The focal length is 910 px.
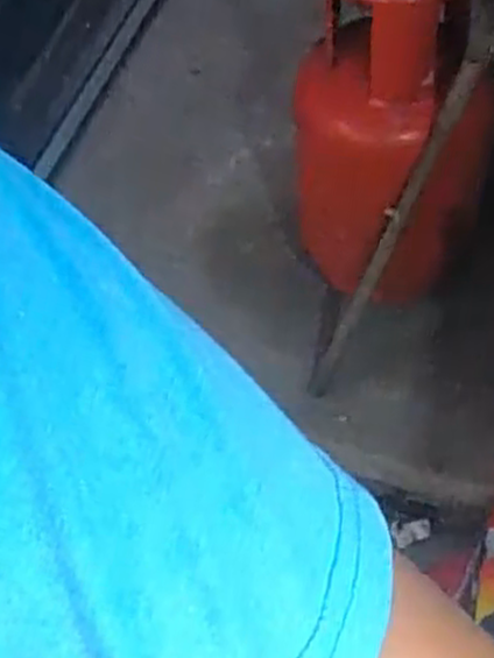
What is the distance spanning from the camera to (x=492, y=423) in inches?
54.83

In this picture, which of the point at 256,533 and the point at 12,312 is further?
the point at 256,533

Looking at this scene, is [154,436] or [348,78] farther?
[348,78]

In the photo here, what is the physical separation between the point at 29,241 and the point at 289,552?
0.281ft

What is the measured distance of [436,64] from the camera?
3.885 feet

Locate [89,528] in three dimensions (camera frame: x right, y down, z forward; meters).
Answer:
(-0.030, 0.038, 0.175)

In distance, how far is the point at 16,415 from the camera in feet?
0.547

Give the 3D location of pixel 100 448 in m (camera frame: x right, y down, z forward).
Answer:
(-0.028, 0.023, 0.177)

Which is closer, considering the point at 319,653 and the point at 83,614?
the point at 83,614

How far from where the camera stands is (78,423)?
0.174m

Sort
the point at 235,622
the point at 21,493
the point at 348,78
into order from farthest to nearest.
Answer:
1. the point at 348,78
2. the point at 235,622
3. the point at 21,493

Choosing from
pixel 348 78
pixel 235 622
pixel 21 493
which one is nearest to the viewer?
pixel 21 493

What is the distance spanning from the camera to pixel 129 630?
18.2 centimetres

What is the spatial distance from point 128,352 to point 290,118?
1.450m

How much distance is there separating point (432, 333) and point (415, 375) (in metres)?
0.079

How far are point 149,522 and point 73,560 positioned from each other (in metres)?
0.016

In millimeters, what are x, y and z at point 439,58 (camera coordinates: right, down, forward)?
(248, -345, 1177)

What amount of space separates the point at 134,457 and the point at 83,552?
0.021 meters

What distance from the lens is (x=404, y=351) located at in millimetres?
1450

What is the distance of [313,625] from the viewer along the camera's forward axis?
0.200m

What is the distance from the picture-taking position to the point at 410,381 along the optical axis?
1.458 metres

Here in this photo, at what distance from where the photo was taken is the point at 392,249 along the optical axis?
138.6 cm

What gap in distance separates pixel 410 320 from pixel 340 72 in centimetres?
39.1
